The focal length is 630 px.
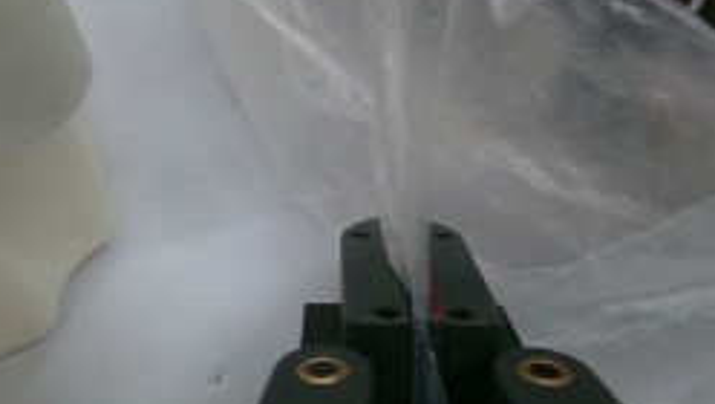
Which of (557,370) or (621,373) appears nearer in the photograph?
(557,370)

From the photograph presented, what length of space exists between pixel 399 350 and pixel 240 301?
48 millimetres

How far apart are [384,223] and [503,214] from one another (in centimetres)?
2.6

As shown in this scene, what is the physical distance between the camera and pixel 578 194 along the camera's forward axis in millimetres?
118

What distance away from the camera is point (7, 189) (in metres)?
0.088

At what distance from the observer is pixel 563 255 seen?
0.362ft

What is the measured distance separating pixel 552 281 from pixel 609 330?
0.012 meters

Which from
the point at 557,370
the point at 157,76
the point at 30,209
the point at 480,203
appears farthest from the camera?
the point at 157,76

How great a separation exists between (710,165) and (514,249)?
1.62 inches

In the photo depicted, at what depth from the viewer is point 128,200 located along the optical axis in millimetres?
125

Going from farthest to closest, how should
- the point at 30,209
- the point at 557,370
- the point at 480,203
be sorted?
1. the point at 480,203
2. the point at 30,209
3. the point at 557,370

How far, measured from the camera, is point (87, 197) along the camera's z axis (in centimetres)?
10.9

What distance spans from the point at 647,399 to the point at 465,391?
1.46 inches

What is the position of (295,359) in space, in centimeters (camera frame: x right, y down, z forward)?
(-0.7, 1.8, 6.9)

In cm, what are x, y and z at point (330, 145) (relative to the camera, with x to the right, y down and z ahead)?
(-0.5, -1.1, 12.2)

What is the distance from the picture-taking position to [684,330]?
3.99 inches

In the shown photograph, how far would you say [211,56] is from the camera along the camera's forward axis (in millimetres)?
143

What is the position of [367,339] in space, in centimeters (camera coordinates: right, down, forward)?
(0.1, 1.6, 7.4)

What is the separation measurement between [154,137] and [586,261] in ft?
0.297

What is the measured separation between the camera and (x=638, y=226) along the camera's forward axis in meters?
0.114

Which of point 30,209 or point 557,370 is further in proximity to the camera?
point 30,209

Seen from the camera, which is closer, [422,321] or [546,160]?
[422,321]

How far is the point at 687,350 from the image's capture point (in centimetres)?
9.9
